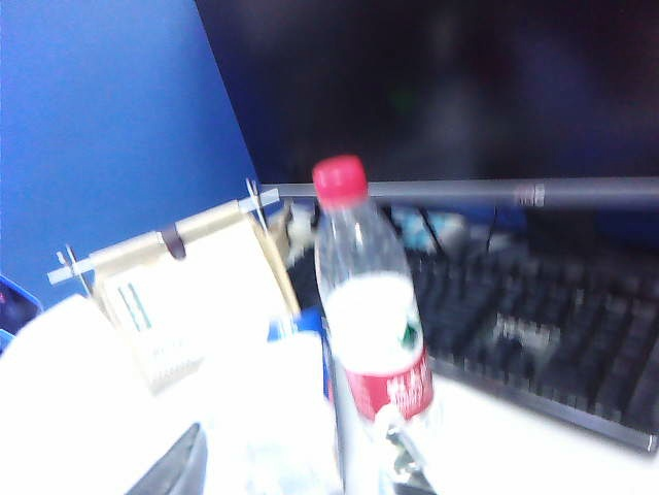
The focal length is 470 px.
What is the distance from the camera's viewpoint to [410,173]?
17.12 inches

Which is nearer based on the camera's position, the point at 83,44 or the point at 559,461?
the point at 559,461

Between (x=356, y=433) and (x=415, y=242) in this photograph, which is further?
(x=415, y=242)

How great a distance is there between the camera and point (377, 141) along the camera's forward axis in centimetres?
43.7

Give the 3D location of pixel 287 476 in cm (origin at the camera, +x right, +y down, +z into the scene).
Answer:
(-2.8, 13.4, 27.4)

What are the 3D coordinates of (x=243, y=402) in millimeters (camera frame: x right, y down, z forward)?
(-69, 118, 352)

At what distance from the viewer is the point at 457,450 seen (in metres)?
0.352

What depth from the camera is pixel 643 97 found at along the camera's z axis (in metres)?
0.300

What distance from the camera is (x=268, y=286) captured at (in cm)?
52.3

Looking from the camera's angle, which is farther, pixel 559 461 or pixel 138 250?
pixel 138 250

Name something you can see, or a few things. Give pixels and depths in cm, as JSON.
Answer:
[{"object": "keyboard", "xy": [535, 334], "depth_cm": 38.6}, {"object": "red-capped bottle", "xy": [366, 299], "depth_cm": 29.7}]

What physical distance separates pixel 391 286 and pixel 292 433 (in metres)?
0.135

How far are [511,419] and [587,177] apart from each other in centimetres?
19.1

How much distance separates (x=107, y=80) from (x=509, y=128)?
1.754ft

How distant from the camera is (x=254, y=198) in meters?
0.524

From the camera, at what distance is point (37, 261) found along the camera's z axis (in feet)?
2.015

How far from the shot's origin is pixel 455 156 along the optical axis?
399 mm

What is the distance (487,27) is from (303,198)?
0.877 feet
